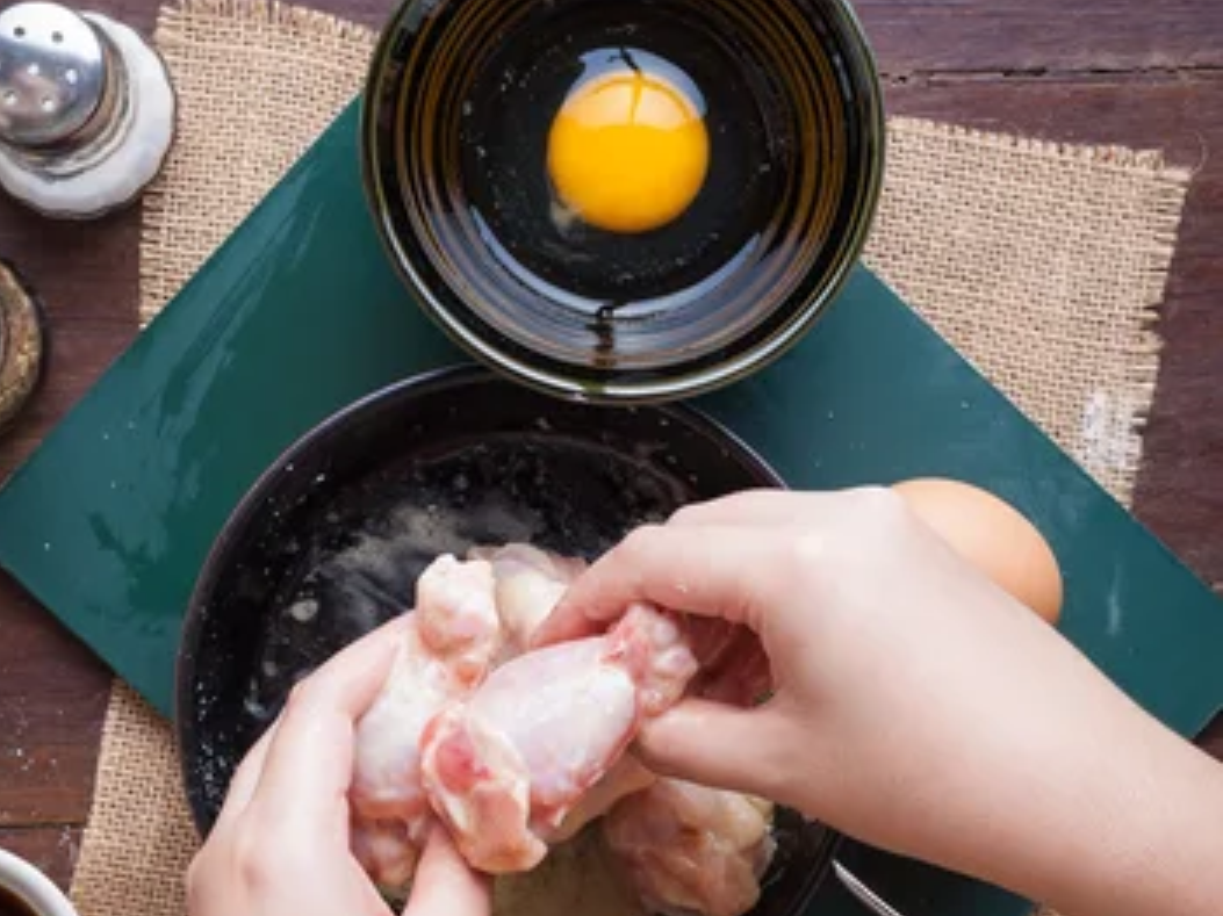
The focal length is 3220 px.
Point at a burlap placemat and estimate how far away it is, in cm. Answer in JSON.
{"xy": [942, 245], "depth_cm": 87.9}
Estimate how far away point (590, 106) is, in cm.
84.7
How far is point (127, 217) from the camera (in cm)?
88.3
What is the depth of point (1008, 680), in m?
0.731
